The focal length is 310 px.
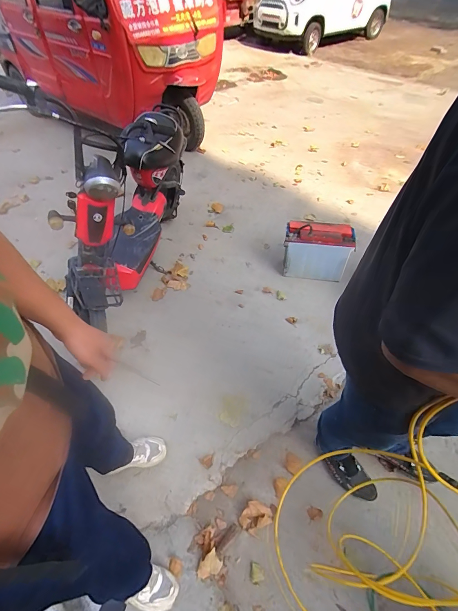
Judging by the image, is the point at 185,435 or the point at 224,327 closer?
the point at 185,435

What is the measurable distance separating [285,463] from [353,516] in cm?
28.5

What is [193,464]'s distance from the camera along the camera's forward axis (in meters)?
1.221

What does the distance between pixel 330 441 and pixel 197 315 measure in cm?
93.5

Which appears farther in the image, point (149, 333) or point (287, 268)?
point (287, 268)

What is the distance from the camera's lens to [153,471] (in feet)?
3.955

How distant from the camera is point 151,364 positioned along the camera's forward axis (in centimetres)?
150.6

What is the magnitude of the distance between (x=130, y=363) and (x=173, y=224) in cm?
109.5

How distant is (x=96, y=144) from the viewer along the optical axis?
1074 millimetres

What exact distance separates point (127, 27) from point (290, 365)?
224.3cm

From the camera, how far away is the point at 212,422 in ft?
4.318

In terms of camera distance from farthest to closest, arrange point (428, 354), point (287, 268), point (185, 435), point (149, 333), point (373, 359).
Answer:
point (287, 268) → point (149, 333) → point (185, 435) → point (373, 359) → point (428, 354)

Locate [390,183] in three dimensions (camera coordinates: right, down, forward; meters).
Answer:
(1.145, -0.867, 2.226)

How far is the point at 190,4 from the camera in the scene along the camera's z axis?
208.4 centimetres

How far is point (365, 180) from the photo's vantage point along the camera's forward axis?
7.801 ft

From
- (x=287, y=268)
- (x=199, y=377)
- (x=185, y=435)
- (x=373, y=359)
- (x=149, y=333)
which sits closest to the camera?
(x=373, y=359)

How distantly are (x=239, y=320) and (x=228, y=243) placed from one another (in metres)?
0.666

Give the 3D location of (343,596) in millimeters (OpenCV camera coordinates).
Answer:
(358, 909, 980)

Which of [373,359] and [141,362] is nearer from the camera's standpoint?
[373,359]

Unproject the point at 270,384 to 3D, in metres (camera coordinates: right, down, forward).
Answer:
(0.190, 0.361, 1.438)

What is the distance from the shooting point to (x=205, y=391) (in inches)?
55.68

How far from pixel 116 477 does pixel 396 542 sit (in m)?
0.988

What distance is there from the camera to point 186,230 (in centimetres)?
217.3
